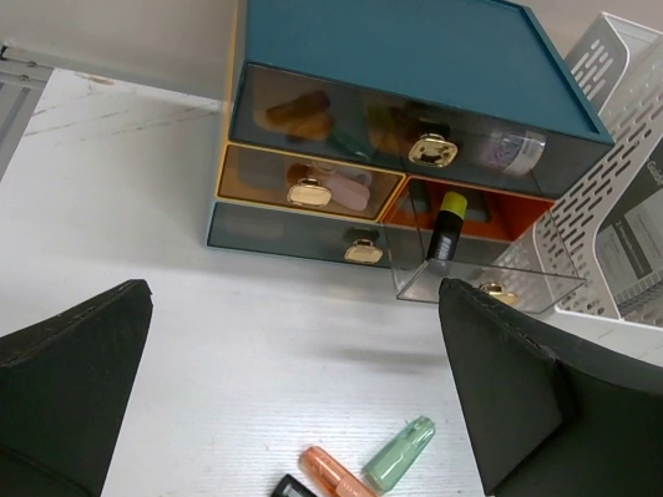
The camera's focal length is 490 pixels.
Input: how about the spot at (x=142, y=163), is it farther than 30 centimetres from the camera
Reply YES or NO.
Output: YES
Input: Which one is less deep in the scene, the spot at (x=411, y=228) or the spot at (x=222, y=170)?
Output: The spot at (x=222, y=170)
Input: The spot at (x=425, y=137) — depth? Roughly is fine. Write numbers in words.
Output: Forty centimetres
Input: Which is farther out, the spot at (x=127, y=47) or the spot at (x=485, y=108)?
Output: The spot at (x=127, y=47)
Input: Distance of the spot at (x=196, y=449) from camera < 50 centimetres? Reply YES or NO.
Output: YES
